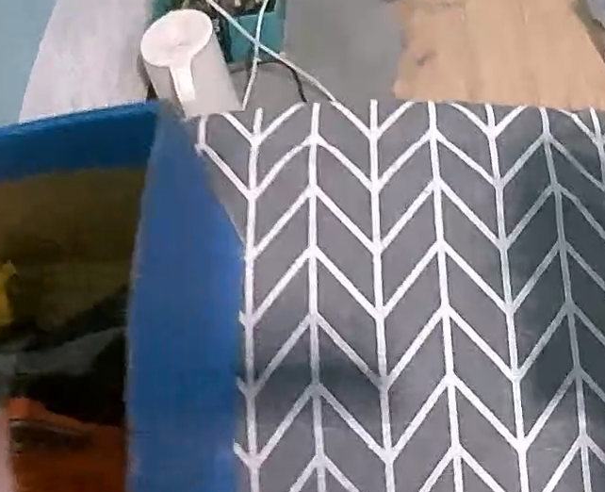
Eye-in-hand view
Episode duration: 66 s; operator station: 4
Between the point at pixel <175, 355> and the spot at <384, 274>, which is further from where the shot was taken?

The spot at <384, 274>

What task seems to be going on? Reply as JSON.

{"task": "unclear", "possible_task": "moving items into or out of a container"}

The spot at <493, 437> is how far from the camera? Roughly is fine.

210 millimeters

What's the distance to the spot at <538, 79> from the camera position? Roughly is fine.

1074 millimeters

How much distance separates the camera from the spot at <296, 220>? Roughly is fine.

253 millimeters

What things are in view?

A patterned grey and white surface, a blue-edged container with items inside, a white mug-like object with a handle, some cables, a teal container and a tan surface are in view.

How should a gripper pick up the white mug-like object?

Grip it gently by the handle or around its body, keep it upright in case it holds something, and avoid snagging the nearby cables.

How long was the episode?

The episode lasted 66 seconds.

